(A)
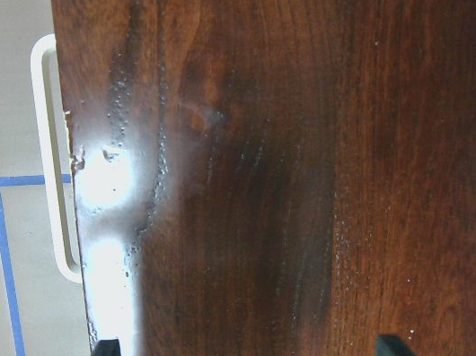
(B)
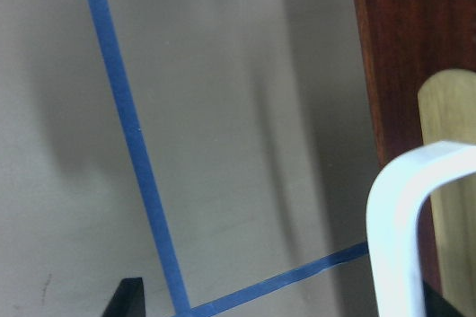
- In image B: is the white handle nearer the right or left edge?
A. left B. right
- B.
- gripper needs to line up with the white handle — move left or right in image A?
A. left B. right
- A.
